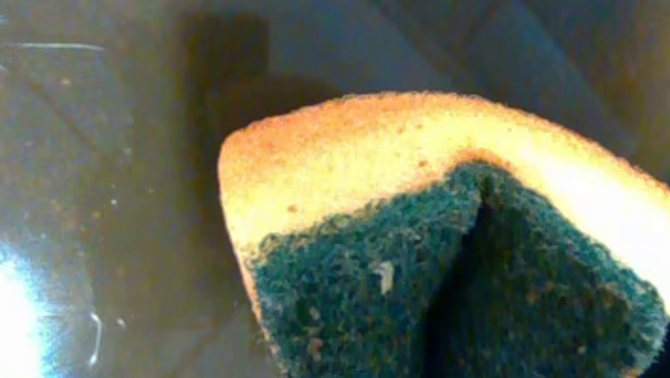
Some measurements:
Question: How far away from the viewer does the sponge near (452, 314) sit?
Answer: Roughly 6.8 centimetres.

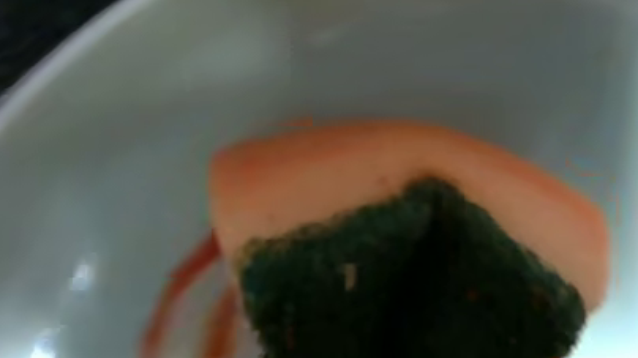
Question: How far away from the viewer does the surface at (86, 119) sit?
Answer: Roughly 8.3 centimetres.

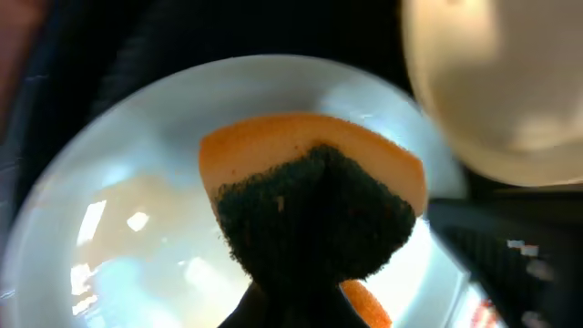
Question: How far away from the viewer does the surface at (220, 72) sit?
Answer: Roughly 10.9 centimetres.

